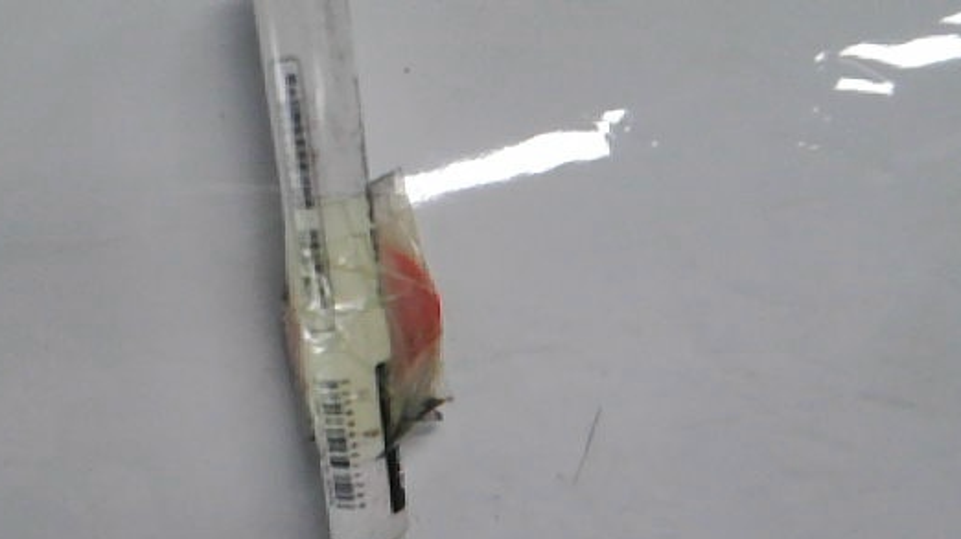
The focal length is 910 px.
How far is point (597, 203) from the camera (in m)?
0.19
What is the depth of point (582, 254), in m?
0.19
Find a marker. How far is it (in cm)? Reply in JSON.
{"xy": [332, 275], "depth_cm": 15.3}
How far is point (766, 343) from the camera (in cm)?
19.8
